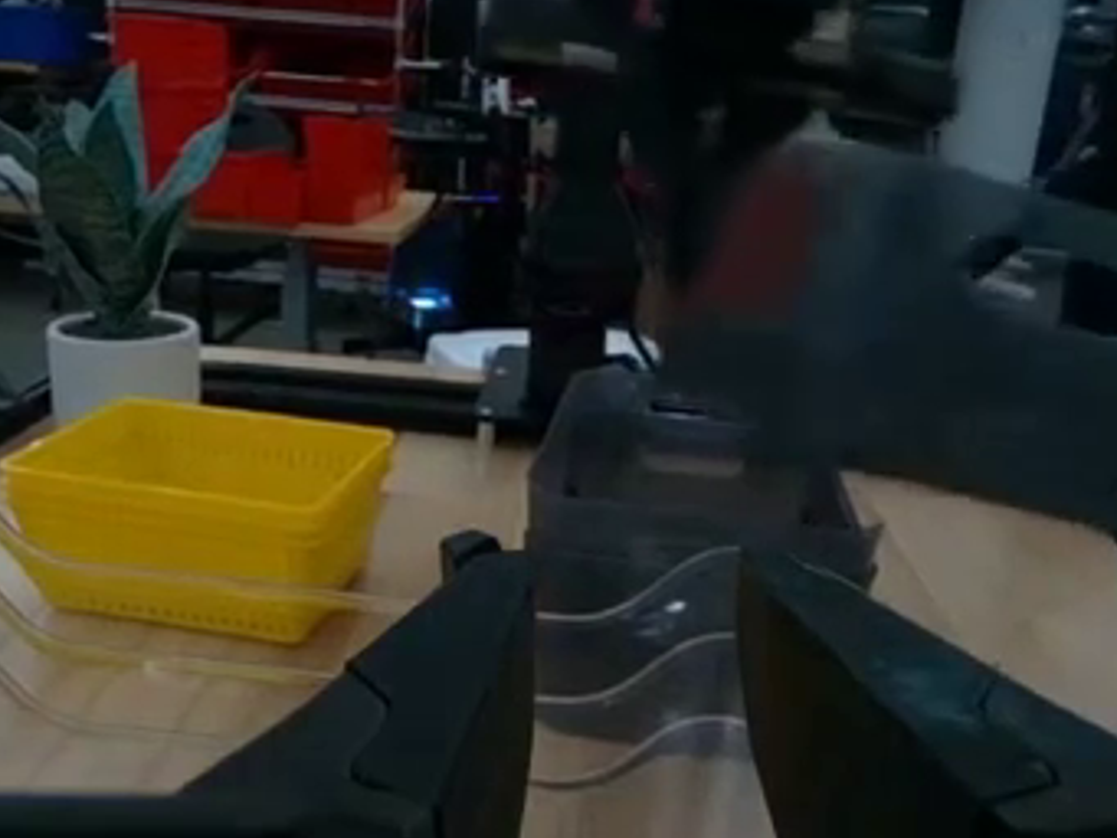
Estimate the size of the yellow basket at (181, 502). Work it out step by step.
Actual size ≈ 16.8 cm
Opposite edges: (4, 492), (368, 541)
Apparent size = √((368 − 4)² + (541 − 492)²) = 367 px
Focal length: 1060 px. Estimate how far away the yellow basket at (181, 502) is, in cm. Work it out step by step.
Depth = focal length × actual size ÷ apparent size = 1060 × 16.8 ÷ 367 = 48.5 cm
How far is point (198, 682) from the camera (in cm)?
45.7
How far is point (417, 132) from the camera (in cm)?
310.2
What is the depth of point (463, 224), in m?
2.906
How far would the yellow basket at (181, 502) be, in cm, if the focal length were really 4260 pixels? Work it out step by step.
Depth = focal length × actual size ÷ apparent size = 4260 × 16.8 ÷ 367 = 195.0 cm
